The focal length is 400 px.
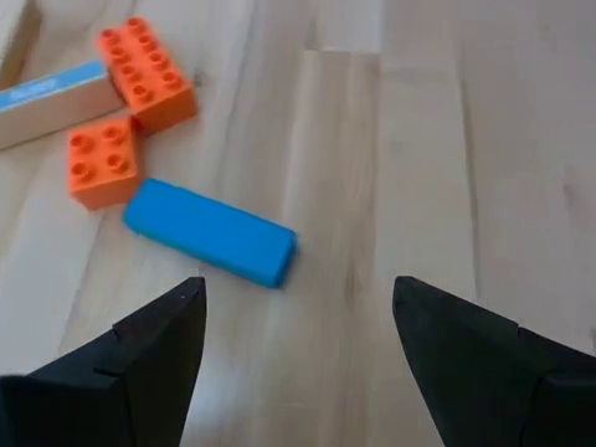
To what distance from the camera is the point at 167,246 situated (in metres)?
0.183

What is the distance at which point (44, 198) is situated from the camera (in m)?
0.192

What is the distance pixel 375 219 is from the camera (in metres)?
0.191

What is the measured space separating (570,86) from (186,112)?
0.671 feet

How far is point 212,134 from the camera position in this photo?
210mm

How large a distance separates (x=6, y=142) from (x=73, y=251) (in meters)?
0.077

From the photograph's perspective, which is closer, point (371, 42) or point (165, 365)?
point (165, 365)

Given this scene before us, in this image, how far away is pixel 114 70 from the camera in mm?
203

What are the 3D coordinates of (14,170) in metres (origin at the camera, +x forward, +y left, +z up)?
(0.199, 0.150, 0.028)

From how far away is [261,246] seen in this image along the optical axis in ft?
0.553

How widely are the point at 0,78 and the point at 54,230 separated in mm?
103

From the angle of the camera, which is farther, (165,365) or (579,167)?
(579,167)

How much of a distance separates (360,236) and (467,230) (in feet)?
0.159

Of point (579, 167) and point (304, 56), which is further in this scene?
point (304, 56)

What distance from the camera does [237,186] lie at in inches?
7.76

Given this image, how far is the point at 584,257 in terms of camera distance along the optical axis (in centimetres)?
18.5

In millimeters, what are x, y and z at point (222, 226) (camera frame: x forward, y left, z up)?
(172, 33, -1)
